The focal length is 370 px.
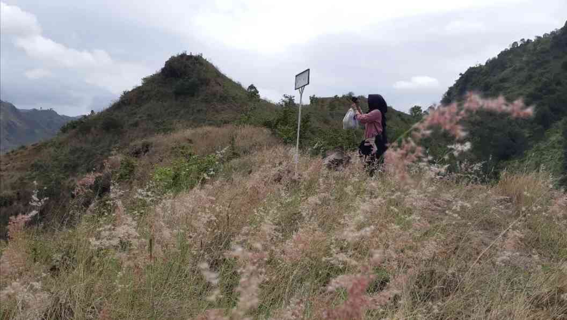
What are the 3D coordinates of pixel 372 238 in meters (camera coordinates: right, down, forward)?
(0.53, 0.46, 2.18)

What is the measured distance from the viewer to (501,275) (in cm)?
226

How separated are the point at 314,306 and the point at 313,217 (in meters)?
0.91

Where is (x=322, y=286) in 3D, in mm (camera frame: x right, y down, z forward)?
(220, 706, 2059)

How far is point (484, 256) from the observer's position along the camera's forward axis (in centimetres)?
247

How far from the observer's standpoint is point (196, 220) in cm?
240

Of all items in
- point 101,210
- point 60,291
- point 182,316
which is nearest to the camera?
point 182,316

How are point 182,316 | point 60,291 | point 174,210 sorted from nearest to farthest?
point 182,316
point 60,291
point 174,210

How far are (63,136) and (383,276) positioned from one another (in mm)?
28061

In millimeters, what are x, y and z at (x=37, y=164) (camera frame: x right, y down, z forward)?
(-14844, 243, 22266)

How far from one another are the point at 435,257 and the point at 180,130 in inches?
778

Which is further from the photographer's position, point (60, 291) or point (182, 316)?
point (60, 291)

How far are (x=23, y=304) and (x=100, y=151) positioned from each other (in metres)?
22.0

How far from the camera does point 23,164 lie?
23359mm

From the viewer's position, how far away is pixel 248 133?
14688 millimetres

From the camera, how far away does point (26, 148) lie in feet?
87.4

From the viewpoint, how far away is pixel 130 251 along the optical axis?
7.57ft

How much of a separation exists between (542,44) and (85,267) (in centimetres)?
4371

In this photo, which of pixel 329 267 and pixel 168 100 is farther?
pixel 168 100

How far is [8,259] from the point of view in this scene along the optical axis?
2.15 meters

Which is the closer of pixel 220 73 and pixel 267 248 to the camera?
pixel 267 248

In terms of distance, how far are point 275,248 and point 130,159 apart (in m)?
12.9

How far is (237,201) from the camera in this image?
3.10 meters
